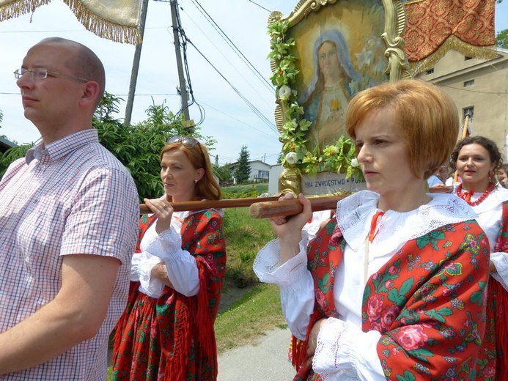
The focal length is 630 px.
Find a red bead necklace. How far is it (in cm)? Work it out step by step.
Position in the image: (472, 192)
Endpoints: (457, 195), (492, 190)
Apparent span = √((492 - 457)² + (195 - 190)²) = 35 px
True span ≈ 13.4 cm
Depth = focal length × true span / apparent span = 630 × 13.4 / 35 = 241.2 cm
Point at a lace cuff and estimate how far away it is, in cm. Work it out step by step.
Position in the image: (275, 267)
Endpoints: (254, 272), (306, 256)
Apparent span = √((306 - 254)² + (272 - 256)²) = 54 px
True span ≈ 12.7 cm
Depth = focal length × true span / apparent span = 630 × 12.7 / 54 = 148.2 cm
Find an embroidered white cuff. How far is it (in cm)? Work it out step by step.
Position in the image: (347, 352)
Endpoints: (317, 339), (382, 368)
Apparent span = √((382 - 317)² + (368 - 339)²) = 71 px
True span ≈ 14.9 cm
Depth = focal length × true span / apparent span = 630 × 14.9 / 71 = 132.2 cm
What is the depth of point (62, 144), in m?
1.358
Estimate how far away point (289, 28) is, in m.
2.224
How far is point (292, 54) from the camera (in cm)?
222.1
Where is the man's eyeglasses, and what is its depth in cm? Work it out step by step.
Position in the image: (43, 74)
Endpoints: (14, 72), (89, 80)
Apparent span = √((89 - 14)² + (80 - 72)²) = 75 px
True span ≈ 16.2 cm
Depth = focal length × true span / apparent span = 630 × 16.2 / 75 = 136.1 cm
